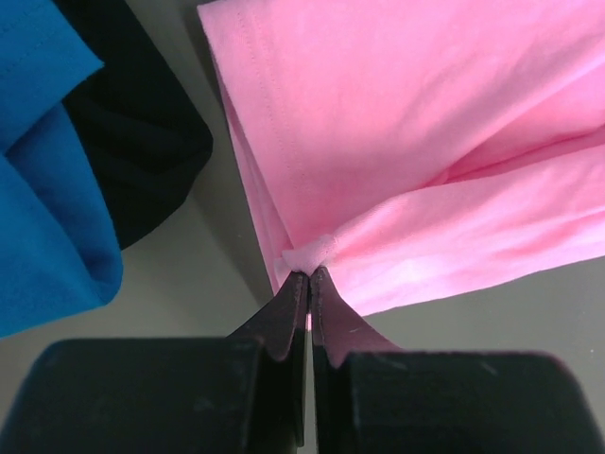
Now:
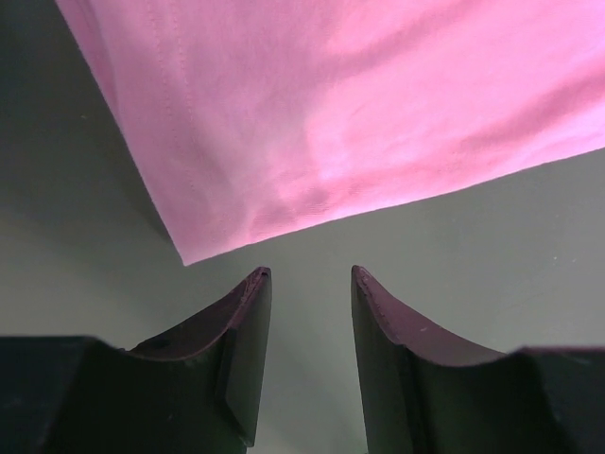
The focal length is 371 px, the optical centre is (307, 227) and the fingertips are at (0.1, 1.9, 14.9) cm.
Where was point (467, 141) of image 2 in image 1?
[500, 253]
